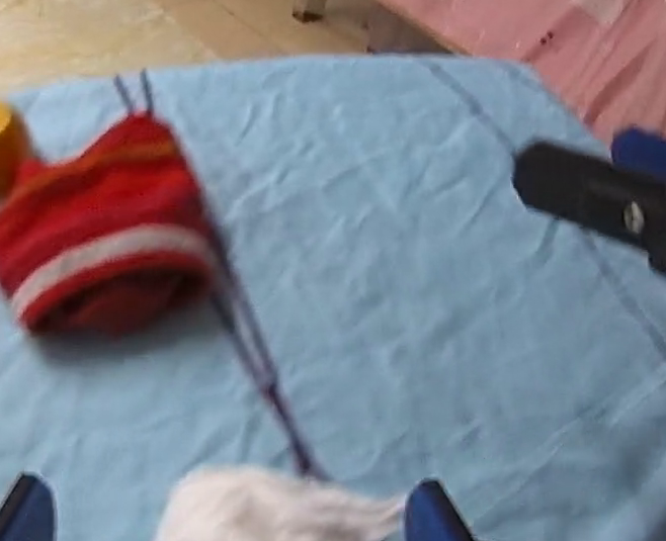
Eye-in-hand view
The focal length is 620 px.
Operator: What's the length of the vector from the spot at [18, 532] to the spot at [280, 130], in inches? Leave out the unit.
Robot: 8.2
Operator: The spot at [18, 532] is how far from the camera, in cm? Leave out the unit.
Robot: 8.4
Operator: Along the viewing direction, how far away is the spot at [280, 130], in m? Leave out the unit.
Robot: 0.263
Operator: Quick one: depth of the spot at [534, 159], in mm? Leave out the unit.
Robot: 153
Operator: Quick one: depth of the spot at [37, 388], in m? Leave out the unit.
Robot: 0.162
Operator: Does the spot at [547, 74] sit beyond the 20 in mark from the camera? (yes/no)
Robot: yes
